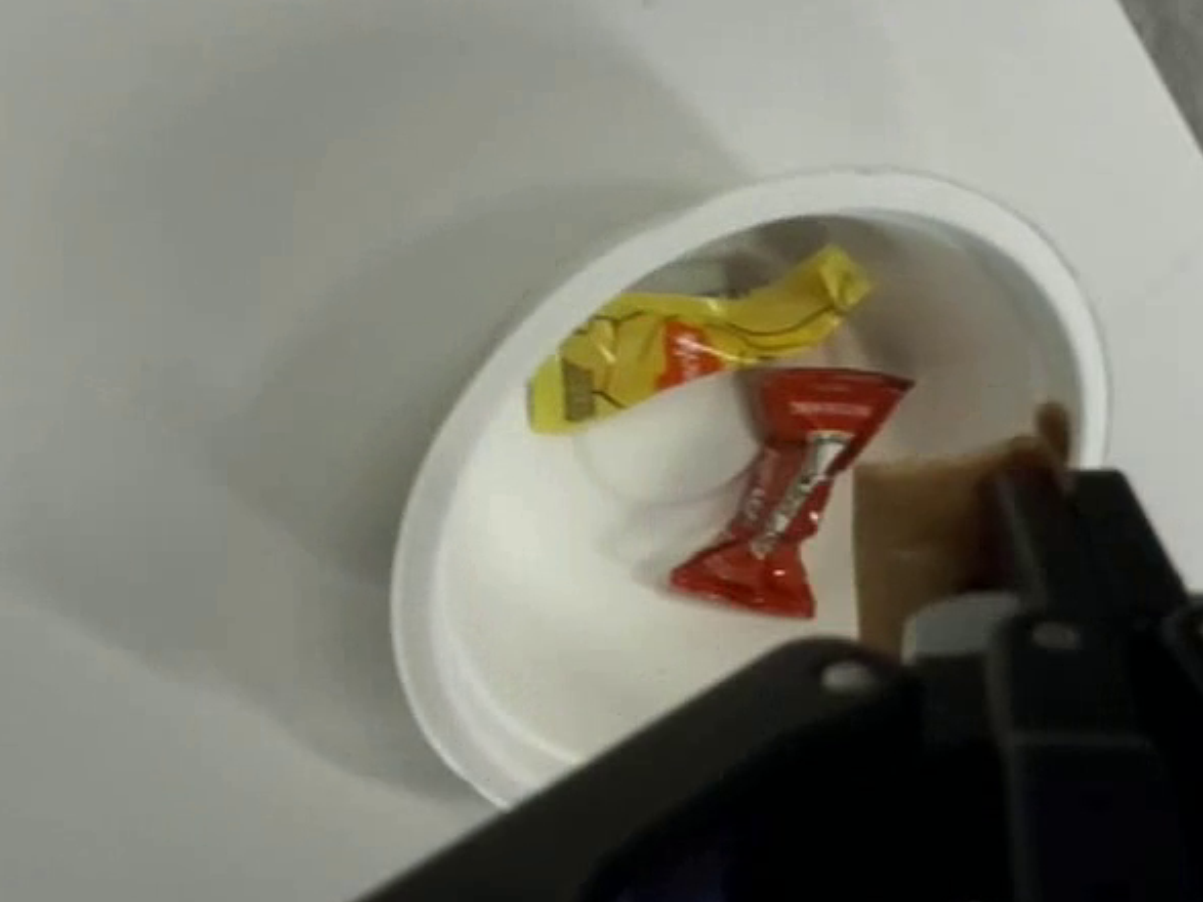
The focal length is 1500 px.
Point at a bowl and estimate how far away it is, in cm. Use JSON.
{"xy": [552, 650], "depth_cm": 32.9}
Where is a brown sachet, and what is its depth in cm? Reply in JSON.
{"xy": [925, 552], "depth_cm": 16.9}
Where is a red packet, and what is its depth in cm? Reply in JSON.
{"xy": [826, 408], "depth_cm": 33.4}
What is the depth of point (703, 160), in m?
0.308
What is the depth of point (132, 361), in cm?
27.5
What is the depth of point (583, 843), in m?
0.100
